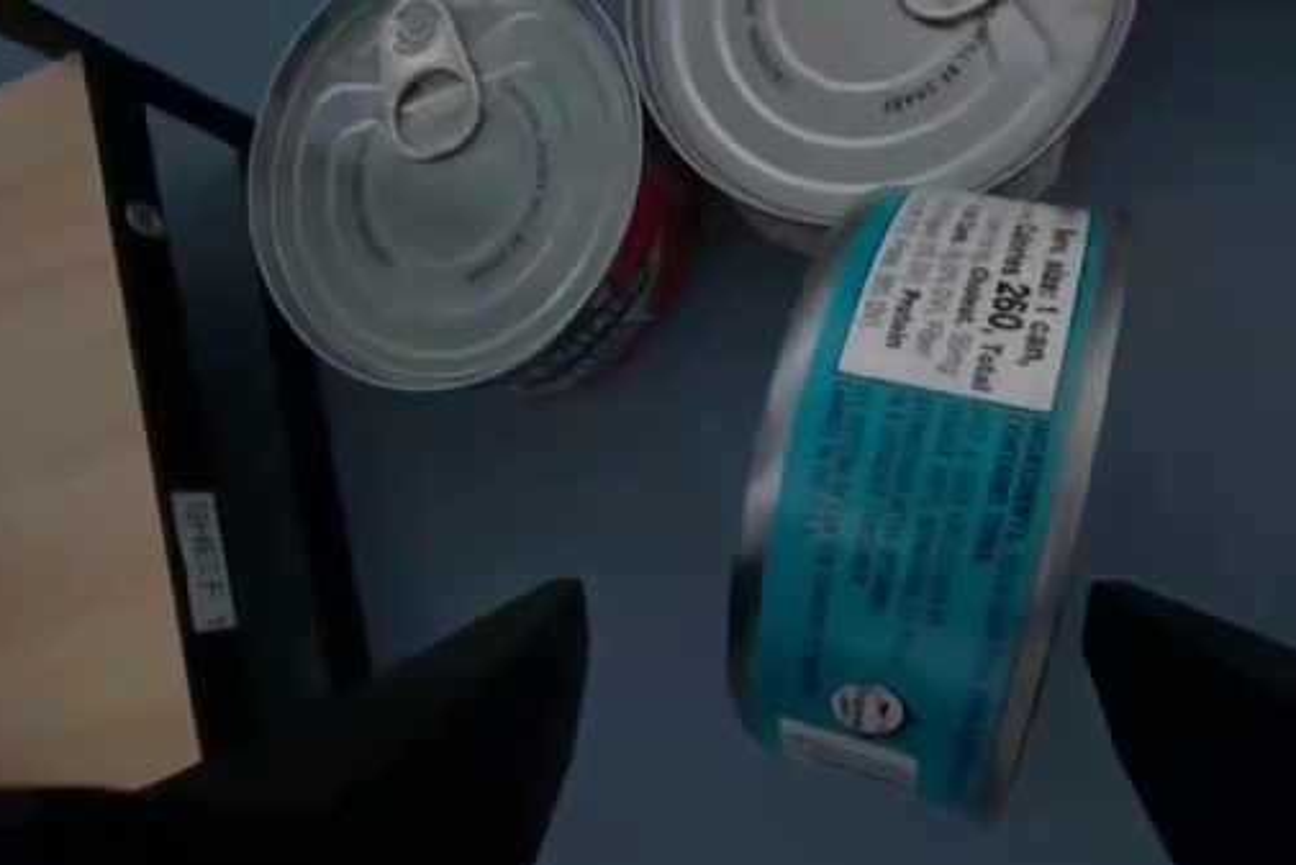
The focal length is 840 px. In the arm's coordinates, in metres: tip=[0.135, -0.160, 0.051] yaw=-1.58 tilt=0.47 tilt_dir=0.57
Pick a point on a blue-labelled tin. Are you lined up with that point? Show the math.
Blue-labelled tin: at (925, 501)
Where the gripper would land: (849, 606)
Gap right in the picture ~ 0.012 m
Gap up in the picture ~ 0.014 m
Picture right, in the arm's axes = (cos(yaw), sin(yaw)) = (cos(-1.58), sin(-1.58)) = (-0.009, -1.000)
Picture up, in the arm's axes = (-sin(yaw), cos(yaw)) = (1.000, -0.009)
Move = gap right * picture right + gap up * picture up = 0.012 * (-0.009, -1.000) + 0.014 * (1.000, -0.009) = (0.014, -0.012) m
Target = tip + move = (0.135, -0.160) + (0.014, -0.012) = (0.149, -0.172) m
Length of the move = sqrt(0.014**2 + (-0.012)**2) = 0.018 m
Lined up (within 0.02 m)? 0.018 < 0.02, so yes
